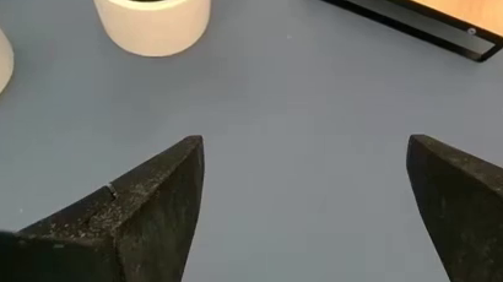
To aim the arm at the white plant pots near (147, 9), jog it 98 millimetres left and 10 millimetres up.
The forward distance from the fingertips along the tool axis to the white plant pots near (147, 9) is 186 millimetres.
